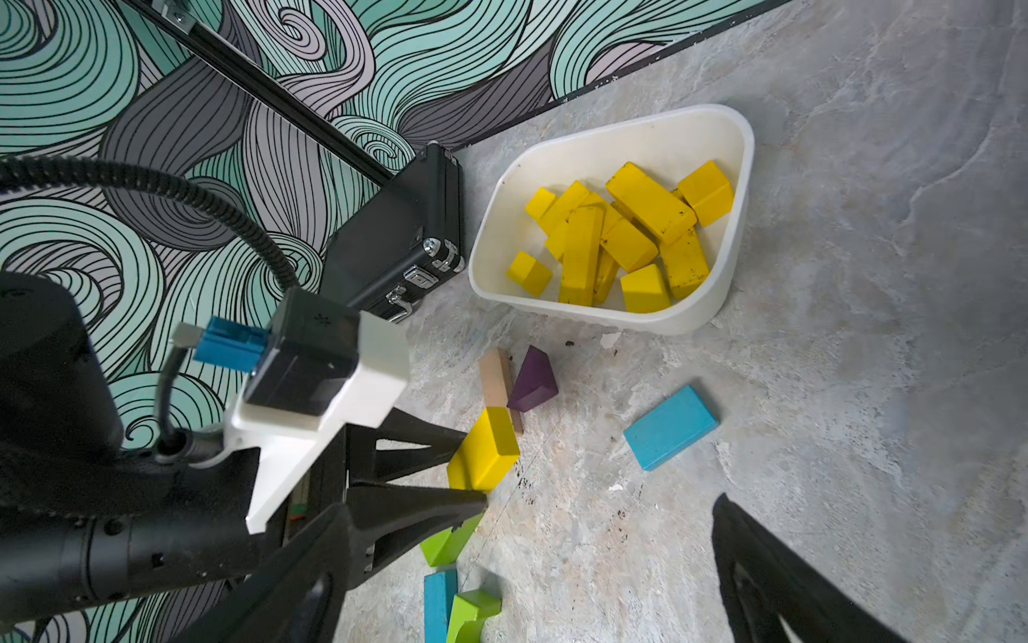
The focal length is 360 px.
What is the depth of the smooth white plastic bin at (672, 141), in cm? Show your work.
Physical size ≈ 17.0 cm
Edge pixels: (594, 322), (626, 121)
Size in pixels = √((626 - 594)² + (322 - 121)²) = 204 px
Distance = focal length × physical size / size in pixels = 360 × 17.0 / 204 = 30.0 cm
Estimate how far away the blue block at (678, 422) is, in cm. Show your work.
Physical size ≈ 5.8 cm
Edge pixels: (634, 452), (704, 405)
Size in pixels = √((704 - 634)² + (452 - 405)²) = 84 px
Distance = focal length × physical size / size in pixels = 360 × 5.8 / 84 = 24.9 cm
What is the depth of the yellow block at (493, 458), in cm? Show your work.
Physical size ≈ 3.2 cm
Edge pixels: (464, 438), (509, 470)
Size in pixels = √((509 - 464)² + (470 - 438)²) = 55 px
Distance = focal length × physical size / size in pixels = 360 × 3.2 / 55 = 20.9 cm
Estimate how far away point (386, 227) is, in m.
0.53
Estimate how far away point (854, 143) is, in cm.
25.9
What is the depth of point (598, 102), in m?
0.44
